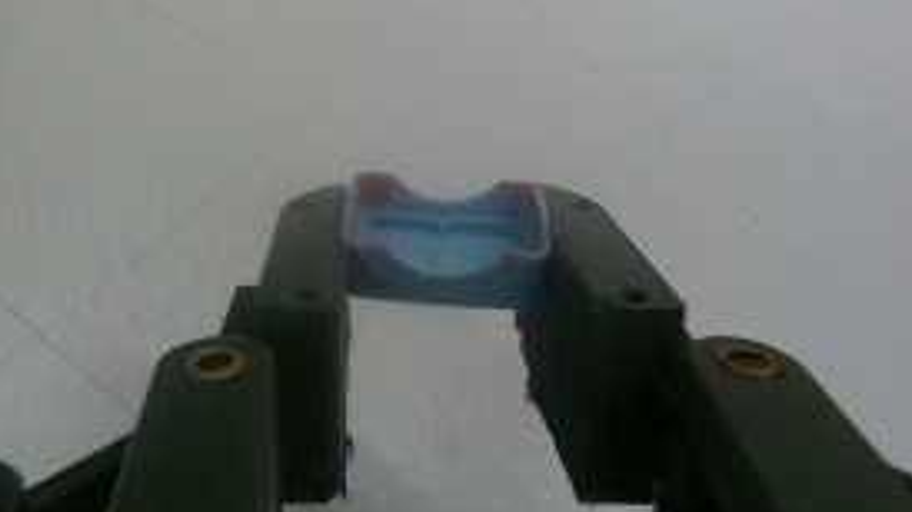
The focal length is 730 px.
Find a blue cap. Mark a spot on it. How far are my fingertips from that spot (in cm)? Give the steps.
Where the fingertips would meet: pixel (428, 247), depth ≈ 11.2 cm
Blue cap: pixel (441, 241), depth ≈ 8.1 cm
Ahead = object depth − fingertip depth = 8.1 − 11.2 = -3.1 cm
Right of the fingertips ≈ -0.1 cm
Down from the fingertips ≈ -0.3 cm
Straight-line distance = √(ahead² + right² + down²) = √((-3.1)² + (-0.1)² + (-0.3)²) = 3.1 cm
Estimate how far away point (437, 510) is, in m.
0.13
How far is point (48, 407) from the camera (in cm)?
13.2
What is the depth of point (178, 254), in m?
0.16
